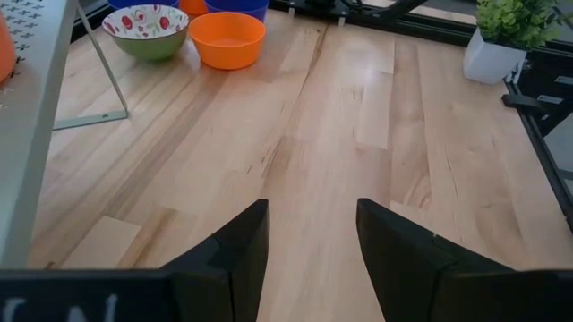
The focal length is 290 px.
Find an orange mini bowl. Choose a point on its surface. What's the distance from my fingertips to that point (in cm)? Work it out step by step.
Where the fingertips would meet: at (315, 215), depth ≈ 11.0 cm
Orange mini bowl: at (227, 32), depth ≈ 50.8 cm
Ahead = object depth − fingertip depth = 50.8 − 11.0 = 39.8 cm
Right of the fingertips ≈ -11.7 cm
Down from the fingertips ≈ -25.1 cm
Total distance = √(ahead² + right² + down²) = √(39.8² + (-11.7)² + (-25.1)²) = 48.5 cm
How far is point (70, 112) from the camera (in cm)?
37.0
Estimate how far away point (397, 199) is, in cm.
32.6
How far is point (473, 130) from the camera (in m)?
0.421
